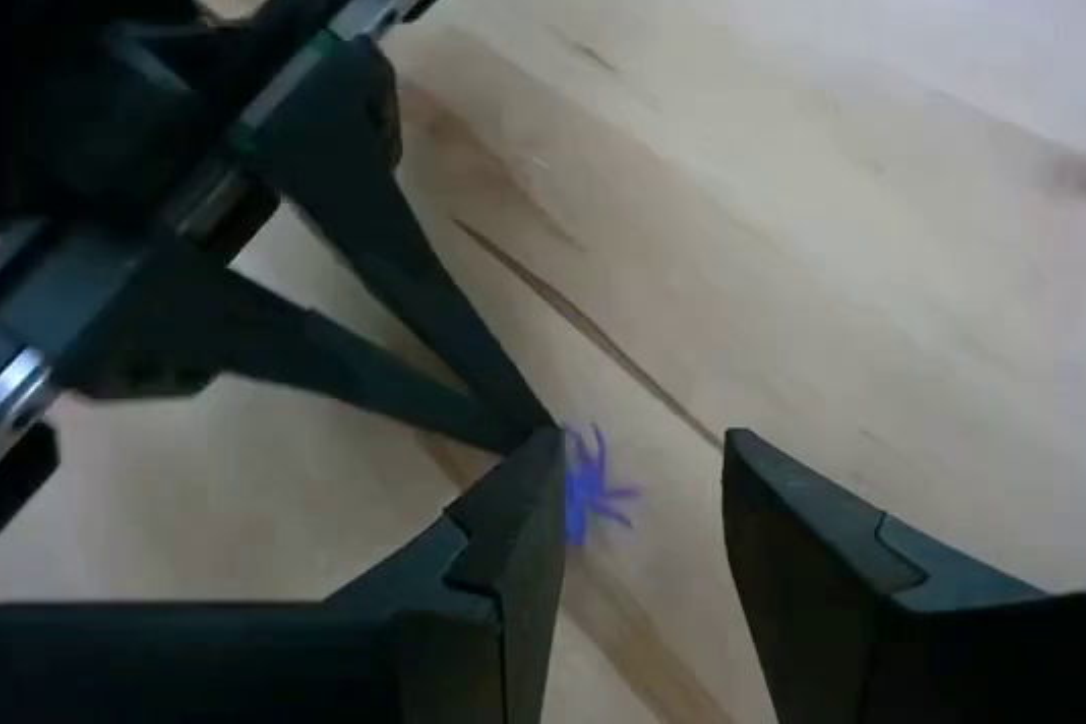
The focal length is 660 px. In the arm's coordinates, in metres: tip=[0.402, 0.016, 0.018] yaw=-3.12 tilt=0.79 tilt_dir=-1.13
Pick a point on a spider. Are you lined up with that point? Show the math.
Spider: at (594, 493)
Going straight down, the gripper lands at: (694, 488)
Offset right in the picture ≈ -0.021 m
Offset up in the picture ≈ 0.000 m
Picture right, in the arm's axes = (cos(yaw), sin(yaw)) = (cos(-3.12), sin(-3.12)) = (-1.000, -0.022)
Picture up, in the arm's axes = (-sin(yaw), cos(yaw)) = (0.022, -1.000)
Move = offset right × picture right + offset up × picture up = -0.021 × (-1.000, -0.022) + 0.000 × (0.022, -1.000) = (0.021, 0.000) m
Goal = tip + move = (0.402, 0.016) + (0.021, 0.000) = (0.423, 0.016) m
Length of the move = √(0.021² + 0.000²) = 0.021 m
Lined up (within 0.02 m)? 0.021 ≥ 0.02, so no
